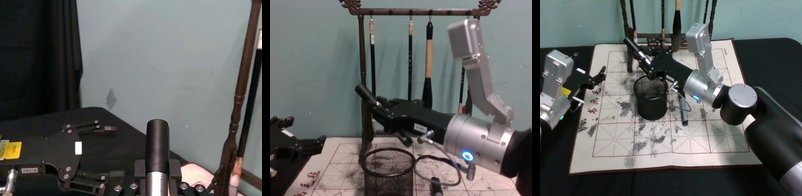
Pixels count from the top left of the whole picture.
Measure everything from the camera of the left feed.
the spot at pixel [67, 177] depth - 26 cm.
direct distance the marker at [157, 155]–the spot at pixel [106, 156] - 37 cm.
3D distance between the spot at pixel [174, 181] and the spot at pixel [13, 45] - 81 cm.
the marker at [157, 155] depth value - 16 cm.
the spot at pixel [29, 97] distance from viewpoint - 87 cm.
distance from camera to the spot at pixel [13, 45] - 80 cm.
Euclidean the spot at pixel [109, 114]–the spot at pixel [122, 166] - 28 cm.
